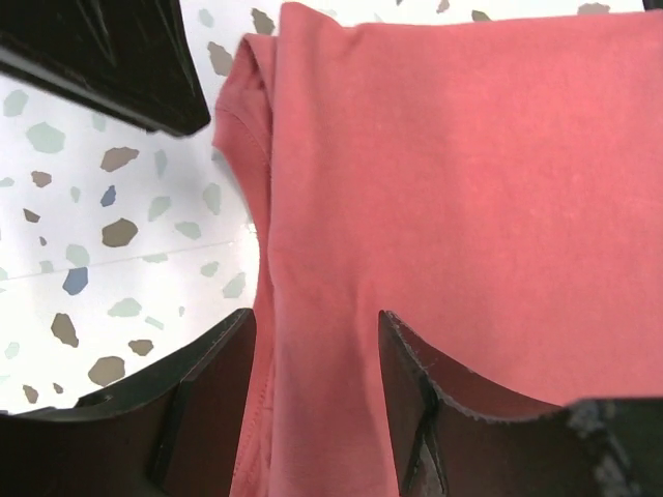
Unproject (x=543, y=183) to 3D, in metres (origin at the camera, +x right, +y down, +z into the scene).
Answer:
(0.096, -0.032, 0.187)

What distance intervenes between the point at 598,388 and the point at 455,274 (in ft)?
0.260

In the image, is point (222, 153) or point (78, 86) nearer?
point (78, 86)

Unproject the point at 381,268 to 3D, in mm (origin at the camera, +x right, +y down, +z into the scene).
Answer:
(20, 8, 190)

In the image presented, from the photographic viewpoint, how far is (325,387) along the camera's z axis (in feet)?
0.605

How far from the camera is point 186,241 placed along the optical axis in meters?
0.211

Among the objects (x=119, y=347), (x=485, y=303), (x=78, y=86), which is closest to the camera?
(x=78, y=86)

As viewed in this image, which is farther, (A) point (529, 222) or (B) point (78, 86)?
(A) point (529, 222)

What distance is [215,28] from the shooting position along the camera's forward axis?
0.222 m

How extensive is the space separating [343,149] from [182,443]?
0.145 meters

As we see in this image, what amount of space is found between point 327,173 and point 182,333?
0.110 meters

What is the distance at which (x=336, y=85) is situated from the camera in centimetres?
19.2

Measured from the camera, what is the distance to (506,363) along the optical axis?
17.9 cm

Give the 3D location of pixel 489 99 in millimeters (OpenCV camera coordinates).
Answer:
(72, -72, 191)

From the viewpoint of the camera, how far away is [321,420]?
183mm

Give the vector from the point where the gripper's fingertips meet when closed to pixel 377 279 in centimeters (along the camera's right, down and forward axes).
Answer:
(2.7, -1.2, 4.2)

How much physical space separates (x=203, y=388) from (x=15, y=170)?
20.3cm

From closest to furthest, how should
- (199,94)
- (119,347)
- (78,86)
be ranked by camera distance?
(78,86)
(199,94)
(119,347)

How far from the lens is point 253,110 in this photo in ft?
0.657

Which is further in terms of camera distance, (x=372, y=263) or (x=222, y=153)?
(x=222, y=153)

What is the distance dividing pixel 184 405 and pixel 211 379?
0.058 feet

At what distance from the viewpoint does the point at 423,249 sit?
0.625ft

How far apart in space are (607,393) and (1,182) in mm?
316

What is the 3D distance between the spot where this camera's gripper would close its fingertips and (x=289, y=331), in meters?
0.041

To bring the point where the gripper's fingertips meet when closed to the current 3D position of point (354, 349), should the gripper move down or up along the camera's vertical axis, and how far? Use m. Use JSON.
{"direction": "down", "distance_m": 0.021}

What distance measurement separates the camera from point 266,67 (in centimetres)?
19.6

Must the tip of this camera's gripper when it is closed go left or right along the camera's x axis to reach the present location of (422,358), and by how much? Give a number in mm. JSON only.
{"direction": "right", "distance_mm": 28}
